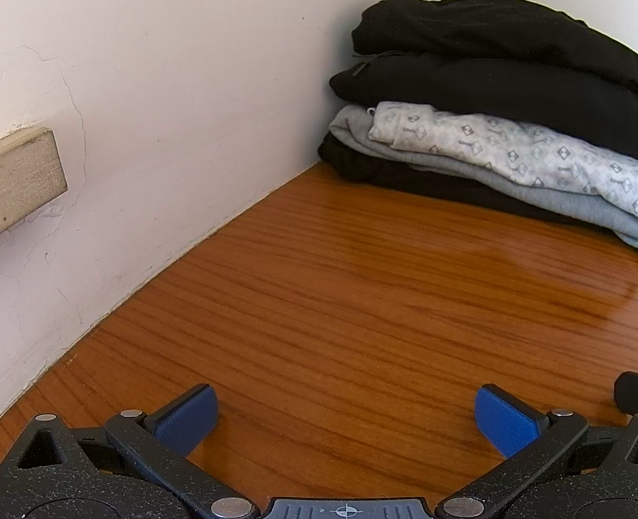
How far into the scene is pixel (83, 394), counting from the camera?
About 15.4 centimetres.
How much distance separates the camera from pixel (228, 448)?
About 14.1 centimetres.
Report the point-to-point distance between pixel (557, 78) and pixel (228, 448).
About 34.8 centimetres.
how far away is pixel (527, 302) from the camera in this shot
About 20.6 centimetres.
